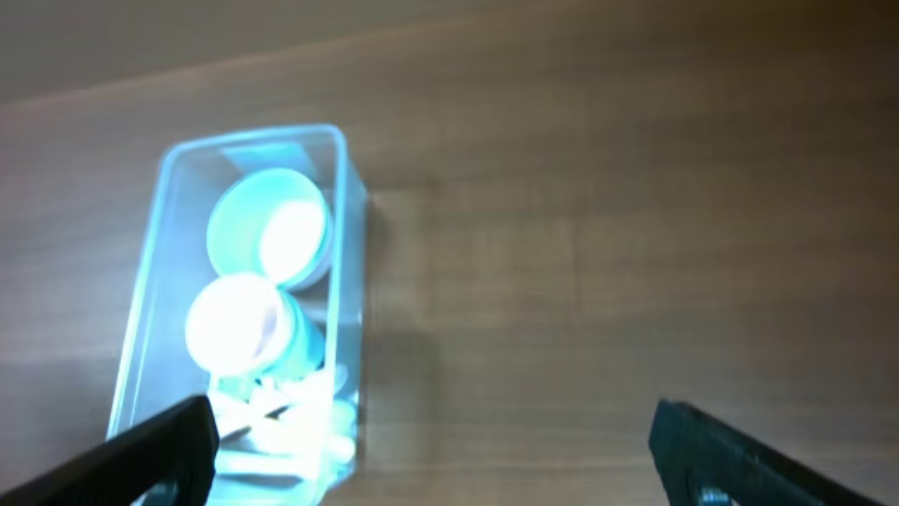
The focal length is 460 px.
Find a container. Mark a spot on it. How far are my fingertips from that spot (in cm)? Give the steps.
Where the fingertips would meet: pixel (444, 418), depth ≈ 9.5 cm
Container: pixel (291, 470), depth ≈ 41.0 cm
Forward = object depth − fingertip depth = 41.0 − 9.5 = 31.5 cm
Right of the fingertips ≈ -13.9 cm
Down from the fingertips ≈ 16.3 cm
Straight-line distance = √(forward² + right² + down²) = √(31.5² + (-13.9)² + 16.3²) = 38.1 cm
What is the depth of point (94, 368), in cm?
48.7
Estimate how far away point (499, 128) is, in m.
0.489
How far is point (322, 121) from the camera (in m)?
0.534
